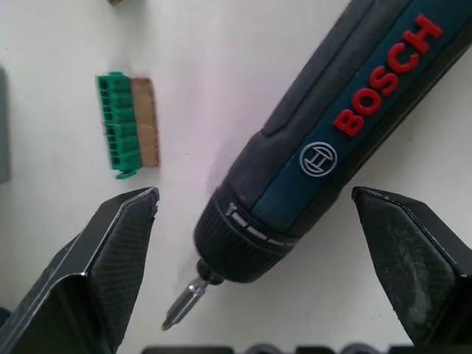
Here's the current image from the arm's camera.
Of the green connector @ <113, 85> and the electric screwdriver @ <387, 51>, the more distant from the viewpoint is the green connector.
